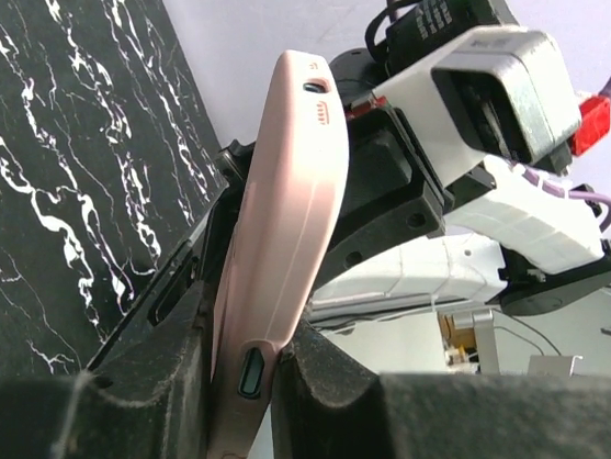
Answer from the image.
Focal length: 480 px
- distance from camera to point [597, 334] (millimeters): 961
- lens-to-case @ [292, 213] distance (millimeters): 86
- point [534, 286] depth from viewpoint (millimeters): 487
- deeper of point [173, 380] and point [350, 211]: point [350, 211]
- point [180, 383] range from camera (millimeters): 75
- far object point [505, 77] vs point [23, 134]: point [23, 134]
